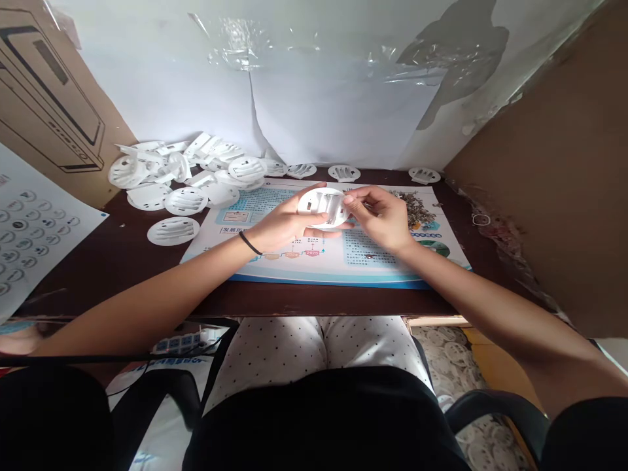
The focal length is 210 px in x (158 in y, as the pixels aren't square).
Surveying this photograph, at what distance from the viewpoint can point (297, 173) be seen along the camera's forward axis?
435 millimetres

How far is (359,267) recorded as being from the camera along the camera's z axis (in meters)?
0.303

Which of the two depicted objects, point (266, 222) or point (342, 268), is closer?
point (266, 222)

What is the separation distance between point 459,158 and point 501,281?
0.335 m

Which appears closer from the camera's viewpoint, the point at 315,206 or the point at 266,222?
the point at 266,222

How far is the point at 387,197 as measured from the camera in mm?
251

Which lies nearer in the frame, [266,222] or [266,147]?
[266,222]

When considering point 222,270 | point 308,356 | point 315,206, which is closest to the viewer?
point 222,270

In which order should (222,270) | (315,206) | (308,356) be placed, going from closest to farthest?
(222,270) → (315,206) → (308,356)

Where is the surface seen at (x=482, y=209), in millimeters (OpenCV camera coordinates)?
(326, -68, 405)

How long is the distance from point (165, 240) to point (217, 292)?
0.125m

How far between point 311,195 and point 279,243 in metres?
0.093

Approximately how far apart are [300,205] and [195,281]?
16.5 cm

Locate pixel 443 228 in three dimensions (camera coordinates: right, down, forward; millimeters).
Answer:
(229, -17, 369)

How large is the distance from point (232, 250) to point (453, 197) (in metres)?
0.450

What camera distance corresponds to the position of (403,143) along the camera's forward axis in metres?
0.421

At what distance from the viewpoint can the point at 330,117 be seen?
378 millimetres

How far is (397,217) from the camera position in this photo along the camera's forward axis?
0.251 m

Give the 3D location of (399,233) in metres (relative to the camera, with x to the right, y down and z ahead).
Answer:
(0.105, -0.003, 0.256)

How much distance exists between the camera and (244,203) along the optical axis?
0.374 metres

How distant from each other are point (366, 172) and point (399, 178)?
76 mm

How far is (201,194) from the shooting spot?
360mm

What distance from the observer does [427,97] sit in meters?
0.338
